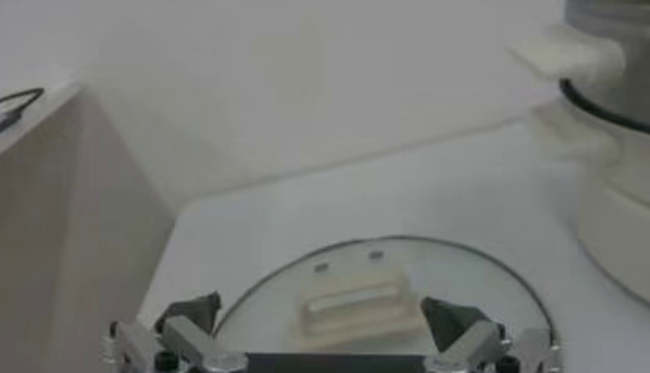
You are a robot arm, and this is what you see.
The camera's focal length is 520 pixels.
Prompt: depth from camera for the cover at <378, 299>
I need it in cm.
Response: I'd estimate 40.0 cm.

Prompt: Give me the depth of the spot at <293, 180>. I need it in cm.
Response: It's 69.8 cm away.

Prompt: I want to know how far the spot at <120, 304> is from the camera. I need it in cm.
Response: Somewhere near 80.8 cm.

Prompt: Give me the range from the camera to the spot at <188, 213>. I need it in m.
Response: Estimated at 0.689 m.

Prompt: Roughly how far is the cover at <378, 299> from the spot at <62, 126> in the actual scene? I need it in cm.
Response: Around 50.2 cm.

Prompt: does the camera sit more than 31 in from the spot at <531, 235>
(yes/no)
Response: No.

